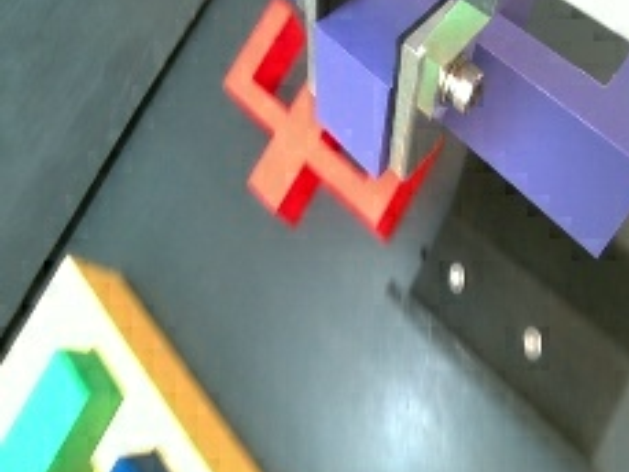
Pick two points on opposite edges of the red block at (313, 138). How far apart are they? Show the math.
Real size ≈ 15.9 cm
Endpoints: (234, 62), (396, 218)
Size in the image = √((396 - 234)² + (218 - 62)²) = 225 px
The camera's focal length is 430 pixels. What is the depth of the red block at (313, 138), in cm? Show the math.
Depth = focal length × real size / size in the image = 430 × 15.9 / 225 = 30.4 cm
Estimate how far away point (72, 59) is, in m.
0.361
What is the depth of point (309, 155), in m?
0.297
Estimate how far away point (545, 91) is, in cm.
13.7
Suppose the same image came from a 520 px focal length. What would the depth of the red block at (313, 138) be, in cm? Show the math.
Depth = focal length × real size / size in the image = 520 × 15.9 / 225 = 36.7 cm
